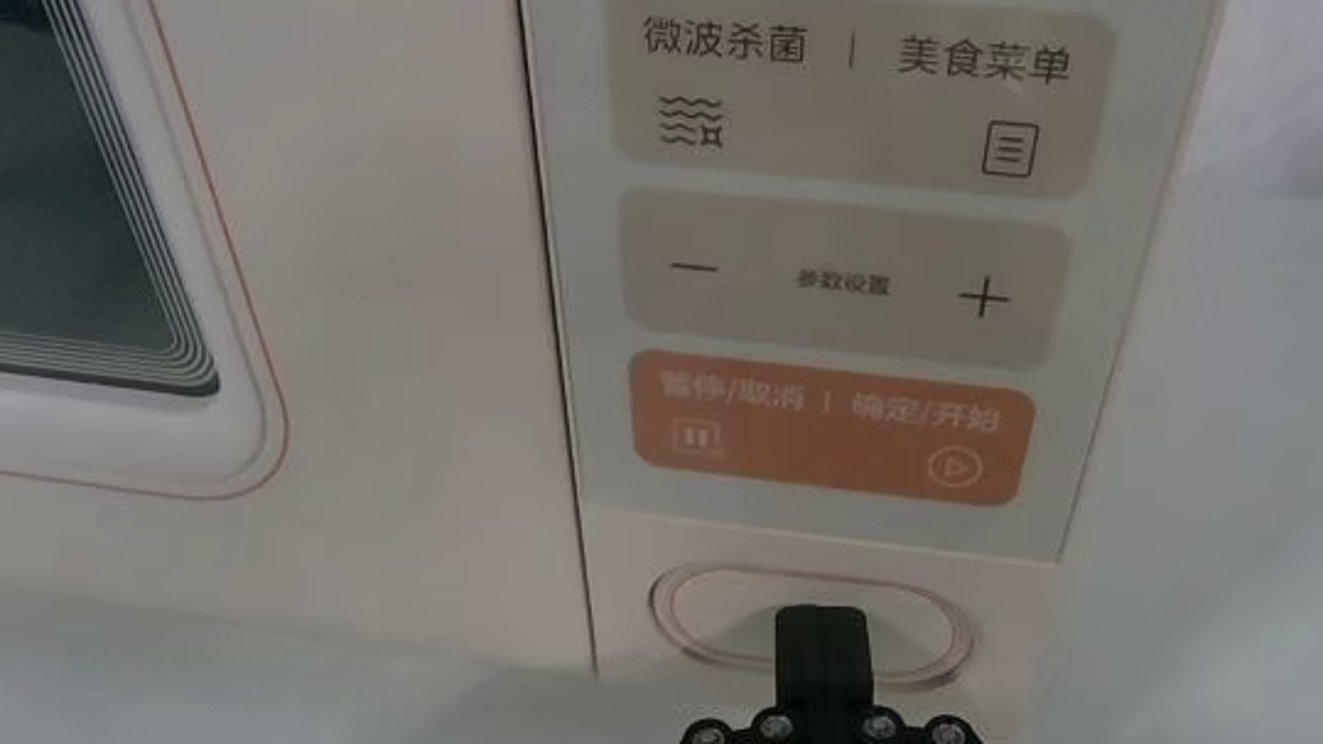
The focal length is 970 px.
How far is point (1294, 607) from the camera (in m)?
0.228
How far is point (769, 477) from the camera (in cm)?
15.0
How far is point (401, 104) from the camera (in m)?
0.125
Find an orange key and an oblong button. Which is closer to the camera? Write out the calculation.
Orange key: pixel (823, 421), depth: about 14.2 cm
Oblong button: pixel (744, 615), depth: about 17.0 cm
Depths: 14.2 < 17.0
Answer: orange key
